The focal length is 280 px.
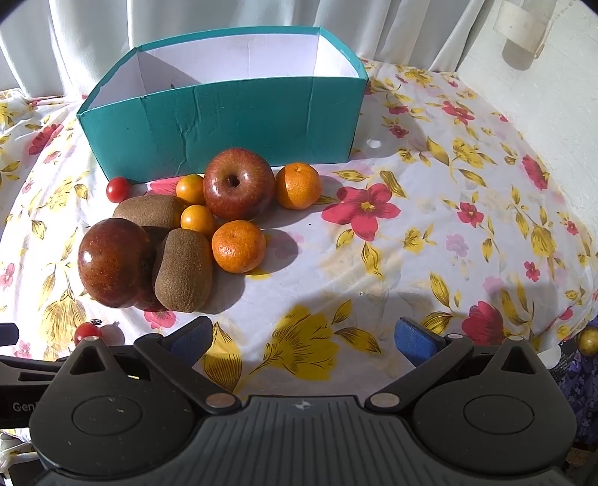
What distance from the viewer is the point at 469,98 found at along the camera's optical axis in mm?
477

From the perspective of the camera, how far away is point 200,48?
1.017ft

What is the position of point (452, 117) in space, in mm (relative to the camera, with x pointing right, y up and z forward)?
(268, 240, 407)

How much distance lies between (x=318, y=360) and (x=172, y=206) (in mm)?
178

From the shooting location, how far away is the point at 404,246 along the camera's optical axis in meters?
0.259

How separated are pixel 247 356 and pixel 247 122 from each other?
203mm

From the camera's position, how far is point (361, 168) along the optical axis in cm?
30.7

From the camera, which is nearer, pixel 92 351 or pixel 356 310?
pixel 92 351

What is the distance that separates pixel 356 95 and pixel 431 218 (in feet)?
0.497

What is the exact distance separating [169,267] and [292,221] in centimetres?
12.2

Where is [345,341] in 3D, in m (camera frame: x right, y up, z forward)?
(0.034, -0.071, 0.210)

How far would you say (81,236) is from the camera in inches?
9.09

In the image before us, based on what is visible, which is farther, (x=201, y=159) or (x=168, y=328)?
(x=201, y=159)

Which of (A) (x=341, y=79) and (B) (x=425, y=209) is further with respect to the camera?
(B) (x=425, y=209)

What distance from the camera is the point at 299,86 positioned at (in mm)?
215

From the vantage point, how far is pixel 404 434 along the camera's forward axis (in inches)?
1.75

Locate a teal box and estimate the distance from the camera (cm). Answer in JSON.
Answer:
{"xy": [224, 123], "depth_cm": 23.4}

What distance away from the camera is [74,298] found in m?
0.201
